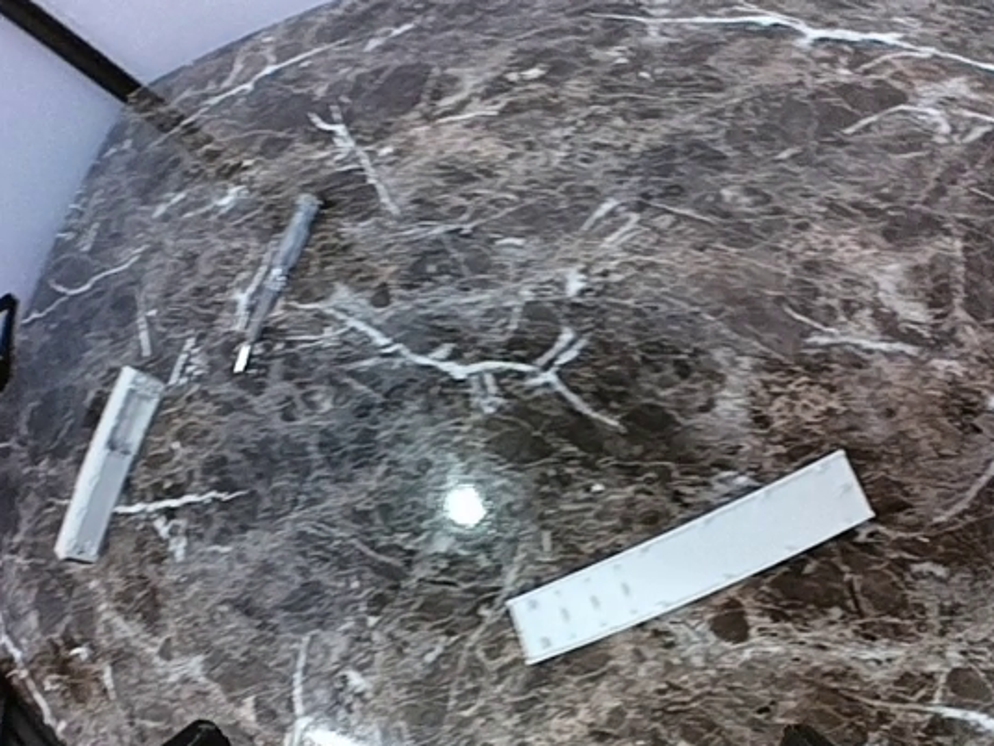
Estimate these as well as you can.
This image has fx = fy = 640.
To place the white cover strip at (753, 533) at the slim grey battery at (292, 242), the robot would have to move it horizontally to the left in the image.
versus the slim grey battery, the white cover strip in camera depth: closer
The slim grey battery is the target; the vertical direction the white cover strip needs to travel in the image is up.
